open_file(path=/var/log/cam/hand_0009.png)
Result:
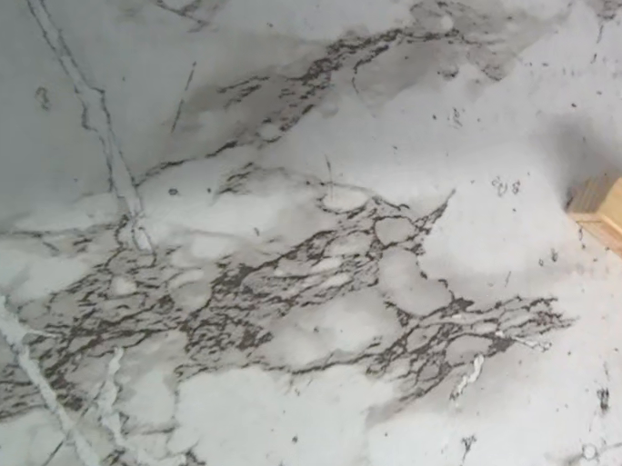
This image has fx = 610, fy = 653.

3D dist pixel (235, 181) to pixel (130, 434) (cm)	7.6
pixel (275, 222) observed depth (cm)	20.1
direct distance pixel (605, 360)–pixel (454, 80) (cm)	10.3
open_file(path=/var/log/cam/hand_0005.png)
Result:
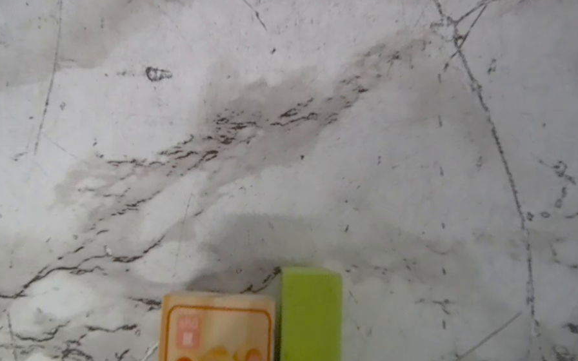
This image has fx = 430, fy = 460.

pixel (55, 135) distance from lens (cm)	14.1
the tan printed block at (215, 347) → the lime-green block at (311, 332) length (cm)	2.4
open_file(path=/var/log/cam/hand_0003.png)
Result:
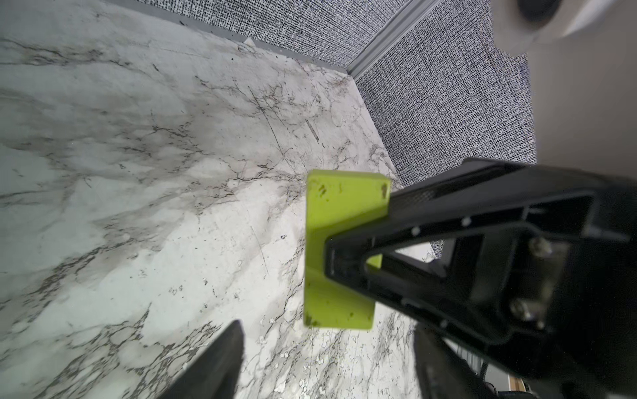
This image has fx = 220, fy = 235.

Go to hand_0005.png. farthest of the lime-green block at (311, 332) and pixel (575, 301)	pixel (575, 301)
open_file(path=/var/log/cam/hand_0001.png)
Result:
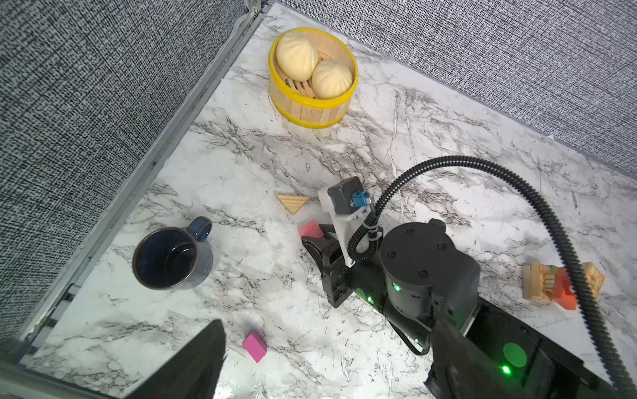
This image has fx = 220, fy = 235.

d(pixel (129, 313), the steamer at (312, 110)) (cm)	37.8
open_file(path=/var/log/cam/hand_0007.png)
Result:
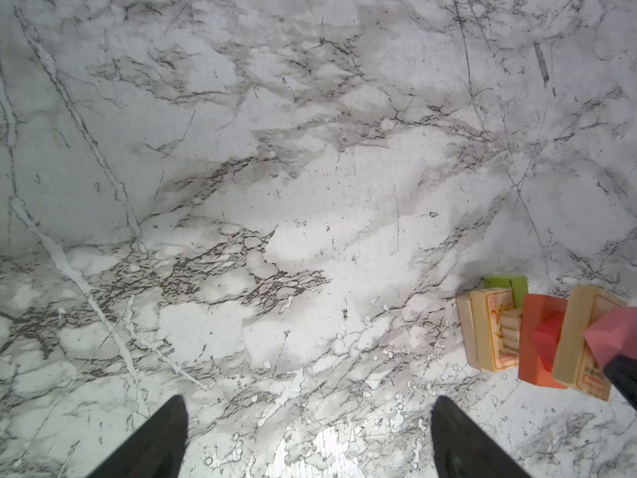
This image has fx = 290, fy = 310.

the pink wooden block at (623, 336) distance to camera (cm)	15.9
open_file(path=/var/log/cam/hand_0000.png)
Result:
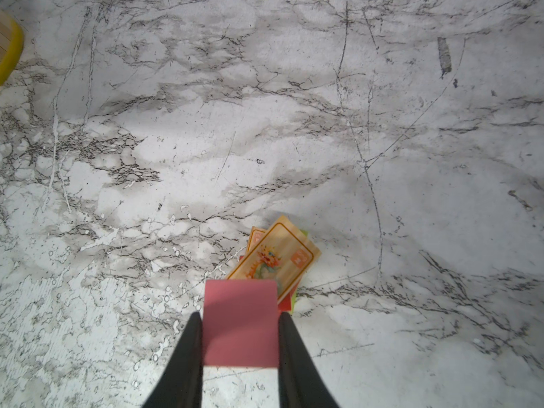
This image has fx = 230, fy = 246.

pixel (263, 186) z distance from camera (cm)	22.9
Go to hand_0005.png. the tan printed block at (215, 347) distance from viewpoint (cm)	10.5
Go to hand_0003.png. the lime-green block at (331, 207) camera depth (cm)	8.2
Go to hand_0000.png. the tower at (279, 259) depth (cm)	12.6
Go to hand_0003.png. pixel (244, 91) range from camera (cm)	31.7
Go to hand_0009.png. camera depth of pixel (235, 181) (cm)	20.2
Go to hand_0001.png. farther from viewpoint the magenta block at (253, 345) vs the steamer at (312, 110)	steamer
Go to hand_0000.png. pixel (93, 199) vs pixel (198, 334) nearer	pixel (198, 334)
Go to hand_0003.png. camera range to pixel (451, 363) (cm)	7.2
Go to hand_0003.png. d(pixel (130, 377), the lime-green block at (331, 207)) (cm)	19.0
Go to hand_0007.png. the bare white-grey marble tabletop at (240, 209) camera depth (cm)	21.4
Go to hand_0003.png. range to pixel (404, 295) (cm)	8.0
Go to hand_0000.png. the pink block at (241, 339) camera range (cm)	8.9
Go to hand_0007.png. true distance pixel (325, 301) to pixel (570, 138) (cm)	31.2
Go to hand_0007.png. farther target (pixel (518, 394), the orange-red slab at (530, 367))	pixel (518, 394)
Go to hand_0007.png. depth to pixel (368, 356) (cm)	23.1
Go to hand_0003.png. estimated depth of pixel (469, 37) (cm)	52.5
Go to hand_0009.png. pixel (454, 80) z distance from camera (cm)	19.6
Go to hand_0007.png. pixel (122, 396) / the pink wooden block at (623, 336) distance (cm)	30.0
